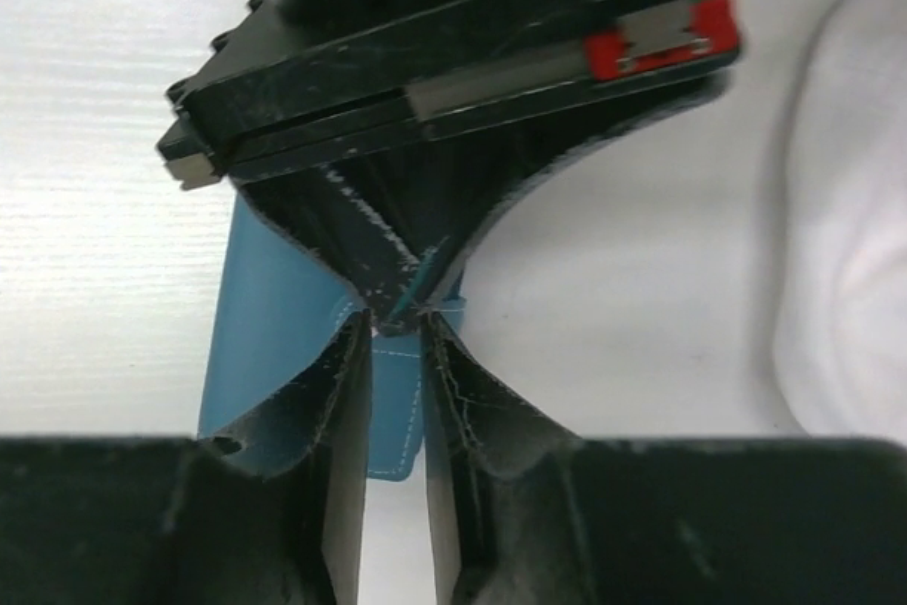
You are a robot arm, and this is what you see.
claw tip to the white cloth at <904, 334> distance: 7.1 inches
